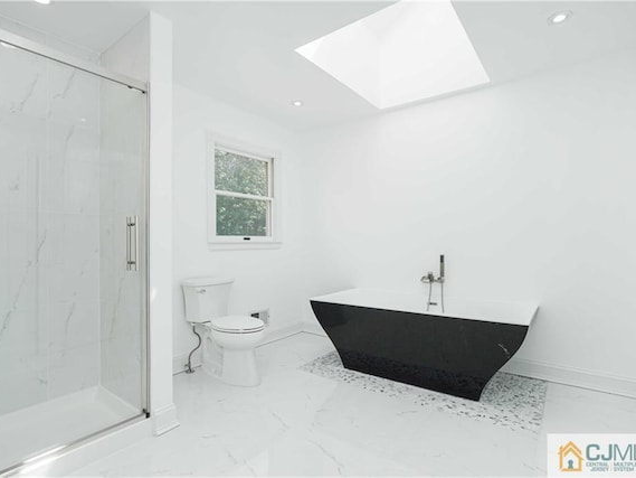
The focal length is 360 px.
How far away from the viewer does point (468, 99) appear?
3110 millimetres

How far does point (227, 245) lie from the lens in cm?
344

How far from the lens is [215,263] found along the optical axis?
3.34 meters

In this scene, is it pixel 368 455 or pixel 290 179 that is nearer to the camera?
pixel 368 455

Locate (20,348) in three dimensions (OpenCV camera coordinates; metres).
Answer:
(-1.77, 0.66, 2.23)

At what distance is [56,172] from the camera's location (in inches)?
92.1

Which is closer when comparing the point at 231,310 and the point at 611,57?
the point at 611,57

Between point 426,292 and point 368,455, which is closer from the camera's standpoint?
point 368,455

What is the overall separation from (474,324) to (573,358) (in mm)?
1083

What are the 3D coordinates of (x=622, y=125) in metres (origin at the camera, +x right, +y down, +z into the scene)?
(2.15, -0.80, 2.46)

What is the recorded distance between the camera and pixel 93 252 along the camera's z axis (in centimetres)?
253

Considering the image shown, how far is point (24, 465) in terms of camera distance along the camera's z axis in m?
1.69

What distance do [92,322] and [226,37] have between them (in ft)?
6.93

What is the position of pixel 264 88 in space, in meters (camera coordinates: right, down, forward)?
(-0.46, -1.29, 3.14)

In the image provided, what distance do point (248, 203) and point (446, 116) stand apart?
2.10m

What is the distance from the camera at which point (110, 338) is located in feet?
8.07

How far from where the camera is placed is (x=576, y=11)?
6.71 feet

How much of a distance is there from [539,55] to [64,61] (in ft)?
9.70

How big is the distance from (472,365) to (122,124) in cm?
268

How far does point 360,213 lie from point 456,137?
1199 mm

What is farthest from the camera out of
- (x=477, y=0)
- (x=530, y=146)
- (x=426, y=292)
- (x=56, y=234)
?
(x=426, y=292)

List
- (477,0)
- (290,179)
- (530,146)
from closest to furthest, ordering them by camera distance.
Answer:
(477,0) < (530,146) < (290,179)

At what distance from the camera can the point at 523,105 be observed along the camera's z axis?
2846 millimetres
